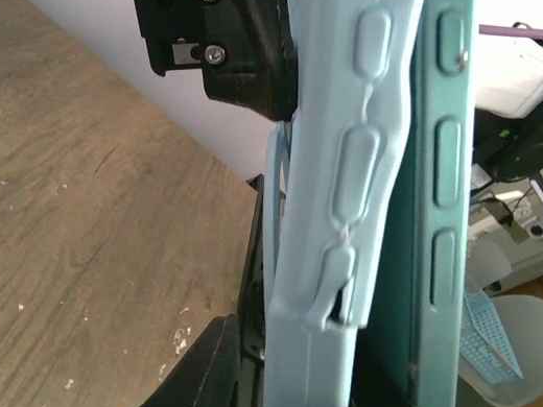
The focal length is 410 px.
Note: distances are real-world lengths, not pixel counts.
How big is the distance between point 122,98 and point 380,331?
0.660 m

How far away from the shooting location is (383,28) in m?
0.046

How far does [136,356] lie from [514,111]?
1.370ft

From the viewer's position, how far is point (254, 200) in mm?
759

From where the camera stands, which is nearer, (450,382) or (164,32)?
(450,382)

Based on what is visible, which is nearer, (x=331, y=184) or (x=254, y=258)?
(x=331, y=184)

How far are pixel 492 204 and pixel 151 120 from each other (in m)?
0.683

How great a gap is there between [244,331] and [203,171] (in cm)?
28.6

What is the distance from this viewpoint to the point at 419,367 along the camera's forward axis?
2.50 inches

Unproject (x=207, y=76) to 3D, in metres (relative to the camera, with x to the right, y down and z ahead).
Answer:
(-0.023, -0.046, 0.147)

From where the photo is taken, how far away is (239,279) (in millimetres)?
595

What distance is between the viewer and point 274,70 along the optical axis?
0.278ft

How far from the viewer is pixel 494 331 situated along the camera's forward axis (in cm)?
116.1

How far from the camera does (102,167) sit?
0.525 m

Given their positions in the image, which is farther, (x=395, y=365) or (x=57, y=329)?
(x=57, y=329)

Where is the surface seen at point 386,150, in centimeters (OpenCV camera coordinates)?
(1.4, -0.6, 5.0)

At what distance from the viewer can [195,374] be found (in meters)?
0.065

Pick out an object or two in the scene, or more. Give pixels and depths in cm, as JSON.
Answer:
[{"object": "teal phone", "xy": [445, 197], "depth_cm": 5.6}, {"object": "light blue case", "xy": [351, 197], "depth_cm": 5.2}]
